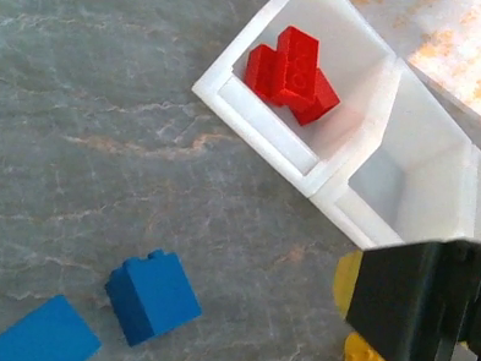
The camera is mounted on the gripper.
Q: Does dragging the blue bricks leftward take it away from the middle of the image?
A: yes
Q: Counting pixel columns from the left edge, does the blue bricks come after the middle column?
A: no
